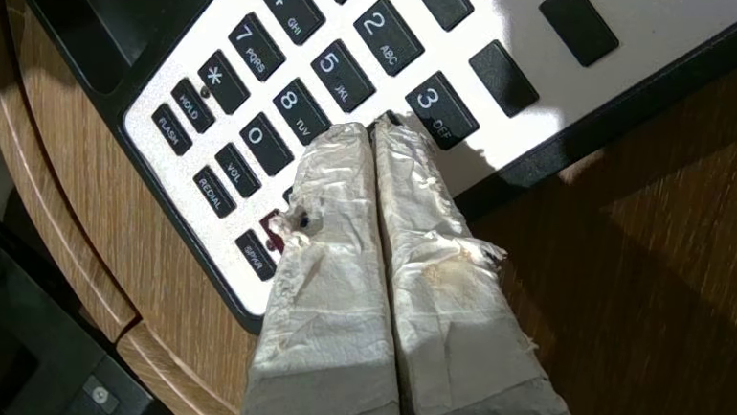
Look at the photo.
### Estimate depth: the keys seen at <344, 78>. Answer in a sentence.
In camera coordinates, the keys seen at <344, 78> have a depth of 5 inches.

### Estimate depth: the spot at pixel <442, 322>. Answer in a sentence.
In camera coordinates, the spot at pixel <442, 322> has a depth of 3 inches.

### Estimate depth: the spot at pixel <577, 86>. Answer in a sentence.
In camera coordinates, the spot at pixel <577, 86> has a depth of 5 inches.

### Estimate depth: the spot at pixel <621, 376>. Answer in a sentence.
In camera coordinates, the spot at pixel <621, 376> has a depth of 7 inches.

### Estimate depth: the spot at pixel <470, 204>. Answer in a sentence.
In camera coordinates, the spot at pixel <470, 204> has a depth of 5 inches.

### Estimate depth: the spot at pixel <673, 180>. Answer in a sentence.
In camera coordinates, the spot at pixel <673, 180> has a depth of 6 inches.

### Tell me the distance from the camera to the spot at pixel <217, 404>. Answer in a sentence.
Seen from the camera, the spot at pixel <217, 404> lies at a depth of 9 inches.

